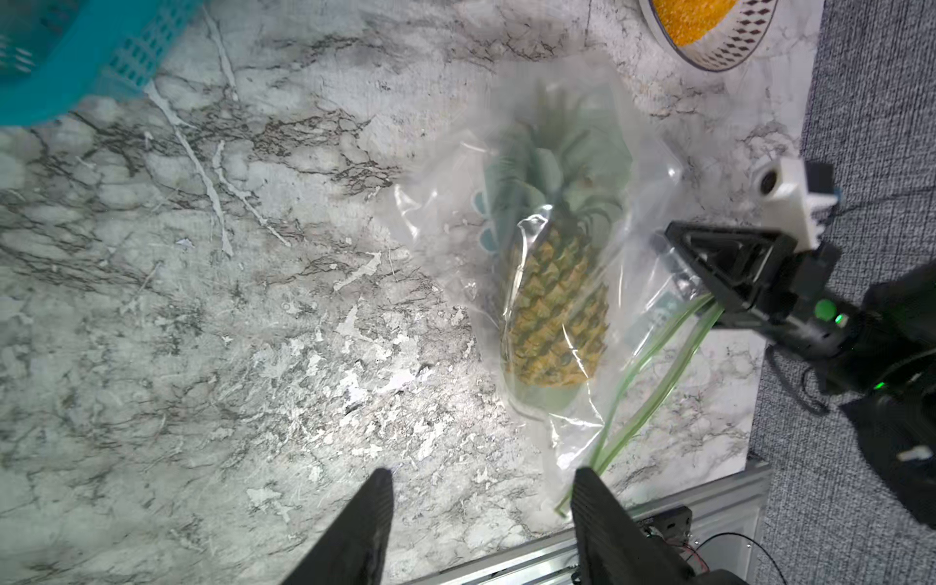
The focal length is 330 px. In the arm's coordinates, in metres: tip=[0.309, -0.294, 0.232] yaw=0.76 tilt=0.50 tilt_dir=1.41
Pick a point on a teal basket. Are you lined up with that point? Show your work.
Teal basket: at (92, 51)
Where the gripper would land: (379, 316)
Offset right in the image: about -0.141 m
Offset up in the image: about 0.156 m
Image right, in the arm's axes = (cos(yaw), sin(yaw)) = (cos(0.76), sin(0.76)) = (0.725, 0.689)
Image up, in the arm's axes = (-sin(yaw), cos(yaw)) = (-0.689, 0.725)
Move = offset right * image right + offset up * image up = -0.141 * (0.725, 0.689) + 0.156 * (-0.689, 0.725) = (-0.210, 0.016) m
Goal = tip + move = (0.309, -0.294) + (-0.210, 0.016) = (0.099, -0.278) m
Length of the move = sqrt((-0.210)^2 + 0.016^2) = 0.211 m
Lined up (within 0.02 m)? 0.211 >= 0.02, so no
